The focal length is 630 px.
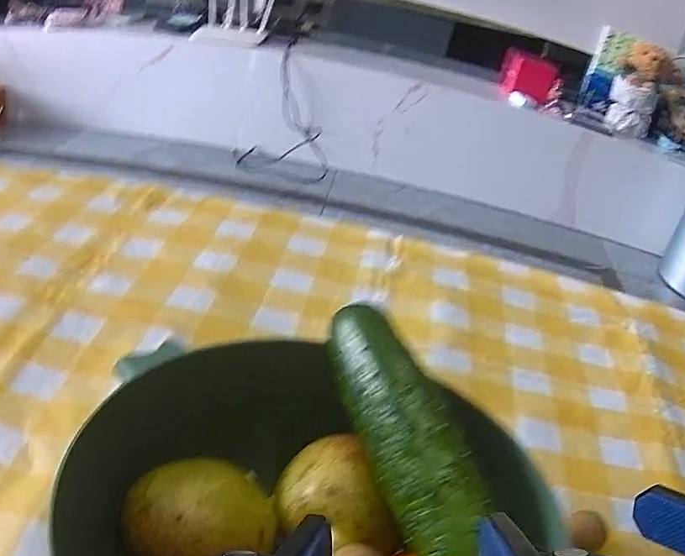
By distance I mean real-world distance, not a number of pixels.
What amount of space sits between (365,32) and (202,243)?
153.7 cm

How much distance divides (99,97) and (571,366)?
5.479 feet

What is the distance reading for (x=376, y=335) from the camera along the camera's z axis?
27.0cm

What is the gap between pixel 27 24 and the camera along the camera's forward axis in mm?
1683

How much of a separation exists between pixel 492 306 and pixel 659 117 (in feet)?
5.25

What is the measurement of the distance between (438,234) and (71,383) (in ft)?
4.26

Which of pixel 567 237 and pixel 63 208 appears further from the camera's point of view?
pixel 567 237

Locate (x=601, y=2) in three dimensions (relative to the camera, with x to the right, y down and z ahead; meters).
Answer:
(0.751, -0.873, 1.673)

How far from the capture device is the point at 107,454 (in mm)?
236

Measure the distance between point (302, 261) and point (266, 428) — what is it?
241 millimetres

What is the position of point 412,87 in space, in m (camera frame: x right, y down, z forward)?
(0.178, -0.521, 1.651)

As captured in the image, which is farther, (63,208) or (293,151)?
(293,151)

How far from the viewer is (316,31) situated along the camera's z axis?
1848 mm

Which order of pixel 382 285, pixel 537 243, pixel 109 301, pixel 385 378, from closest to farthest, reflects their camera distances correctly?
1. pixel 385 378
2. pixel 109 301
3. pixel 382 285
4. pixel 537 243

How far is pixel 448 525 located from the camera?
219mm

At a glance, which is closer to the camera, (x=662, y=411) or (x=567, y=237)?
(x=662, y=411)

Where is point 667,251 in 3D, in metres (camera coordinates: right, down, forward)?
(0.934, -0.103, 1.655)

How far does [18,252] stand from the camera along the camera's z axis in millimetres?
467

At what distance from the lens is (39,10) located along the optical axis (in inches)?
69.28

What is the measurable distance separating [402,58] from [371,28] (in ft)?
0.49

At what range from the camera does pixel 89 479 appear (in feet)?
0.73

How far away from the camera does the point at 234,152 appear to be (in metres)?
1.77

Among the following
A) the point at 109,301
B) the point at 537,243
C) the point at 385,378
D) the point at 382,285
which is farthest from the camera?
the point at 537,243
